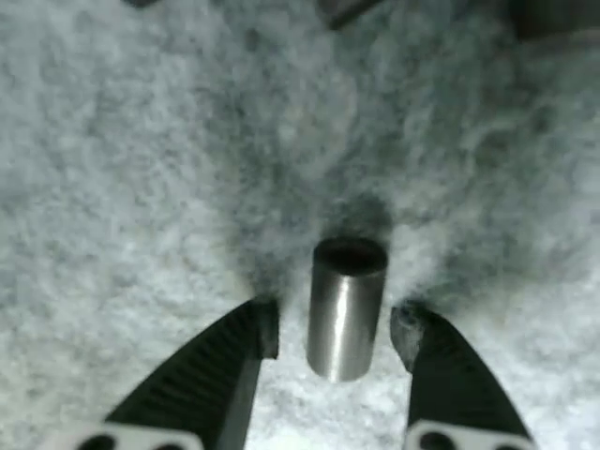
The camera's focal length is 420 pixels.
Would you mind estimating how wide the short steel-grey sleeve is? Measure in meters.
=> 0.019 metres
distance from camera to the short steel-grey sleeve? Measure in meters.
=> 0.107 metres
